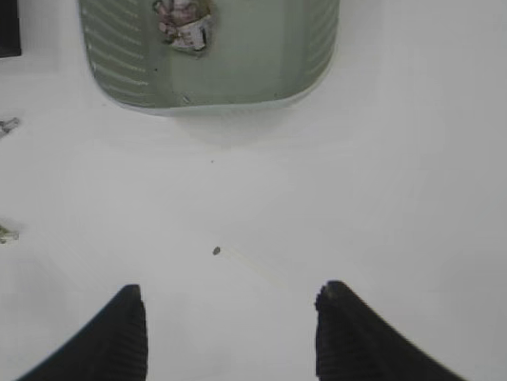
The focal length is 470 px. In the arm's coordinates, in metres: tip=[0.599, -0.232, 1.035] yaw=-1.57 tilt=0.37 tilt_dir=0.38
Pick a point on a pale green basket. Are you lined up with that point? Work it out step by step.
Pale green basket: at (213, 65)
Spot straight below the gripper: (266, 205)
Offset right in the picture ≈ -0.042 m
Offset up in the picture ≈ 0.109 m
Picture right, in the arm's axes = (cos(yaw), sin(yaw)) = (cos(-1.57), sin(-1.57)) = (0.001, -1.000)
Picture up, in the arm's axes = (-sin(yaw), cos(yaw)) = (1.000, 0.001)
Move = offset right × picture right + offset up × picture up = -0.042 × (0.001, -1.000) + 0.109 × (1.000, 0.001) = (0.109, 0.042) m
Goal = tip + move = (0.599, -0.232) + (0.109, 0.042) = (0.708, -0.190) m
Length of the move = √(0.109² + 0.042²) = 0.117 m
Lined up (within 0.02 m)? 0.117 ≥ 0.02, so no
